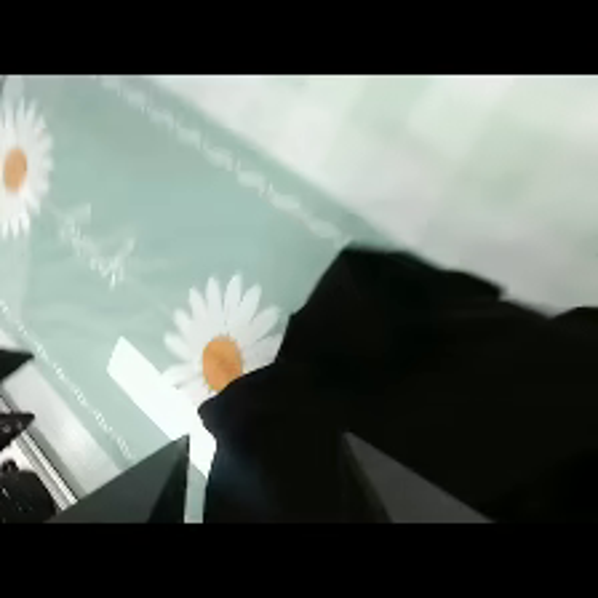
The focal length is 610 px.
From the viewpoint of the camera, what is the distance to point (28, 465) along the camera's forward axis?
571 mm

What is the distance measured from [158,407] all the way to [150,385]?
18 mm

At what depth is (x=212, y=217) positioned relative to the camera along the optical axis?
0.441 m

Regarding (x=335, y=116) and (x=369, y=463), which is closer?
(x=369, y=463)

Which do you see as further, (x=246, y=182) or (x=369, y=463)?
(x=246, y=182)

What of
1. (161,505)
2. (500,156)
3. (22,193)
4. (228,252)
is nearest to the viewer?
(161,505)

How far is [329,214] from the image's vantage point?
378mm

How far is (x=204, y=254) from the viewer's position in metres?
0.447

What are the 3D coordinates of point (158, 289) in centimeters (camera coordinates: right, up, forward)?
(-7.9, 3.3, 47.9)

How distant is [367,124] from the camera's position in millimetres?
360

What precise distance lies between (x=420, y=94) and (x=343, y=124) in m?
0.050

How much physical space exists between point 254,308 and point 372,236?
0.324ft

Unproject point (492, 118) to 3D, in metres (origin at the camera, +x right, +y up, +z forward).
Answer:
(0.119, 0.109, 0.314)

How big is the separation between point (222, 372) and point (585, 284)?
9.36 inches

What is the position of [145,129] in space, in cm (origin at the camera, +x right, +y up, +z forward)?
(-9.0, 16.0, 48.3)

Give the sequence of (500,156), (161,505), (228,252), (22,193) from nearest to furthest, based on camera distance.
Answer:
(161,505), (500,156), (228,252), (22,193)

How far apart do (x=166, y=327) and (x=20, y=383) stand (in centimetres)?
21.9

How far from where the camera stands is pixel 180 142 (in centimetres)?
45.9

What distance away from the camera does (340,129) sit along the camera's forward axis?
1.219 feet

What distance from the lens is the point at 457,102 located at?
12.82 inches

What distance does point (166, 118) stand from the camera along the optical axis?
1.533 feet

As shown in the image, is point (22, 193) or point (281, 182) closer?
point (281, 182)

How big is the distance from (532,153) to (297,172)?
0.143 m
